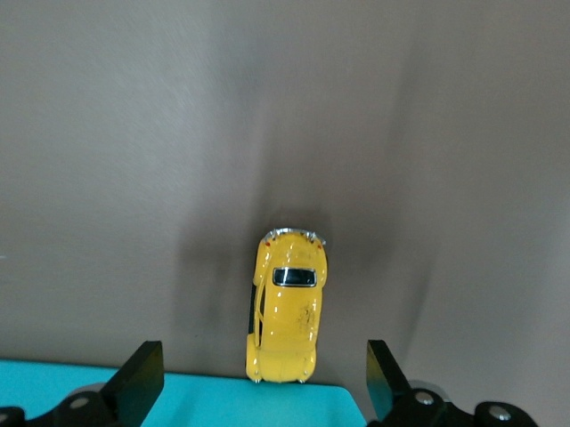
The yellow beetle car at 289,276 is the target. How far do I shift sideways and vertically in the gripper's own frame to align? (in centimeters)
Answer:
1.1cm to the right and 2.6cm up.
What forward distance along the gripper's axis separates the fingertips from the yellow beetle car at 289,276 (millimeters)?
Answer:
36mm.
